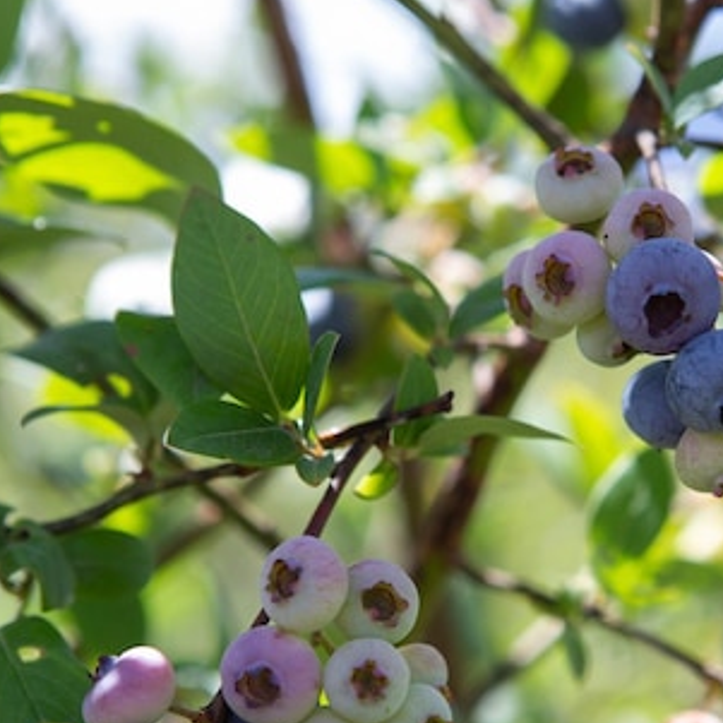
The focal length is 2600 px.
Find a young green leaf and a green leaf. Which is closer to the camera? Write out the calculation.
Young green leaf: at (238, 306), depth ~ 34.0 cm
Green leaf: at (90, 150), depth ~ 40.3 cm
Comparison: 34.0 < 40.3
Closer to the camera: young green leaf
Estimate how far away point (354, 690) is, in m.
0.32
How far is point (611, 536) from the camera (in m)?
0.44
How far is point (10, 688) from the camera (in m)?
0.35
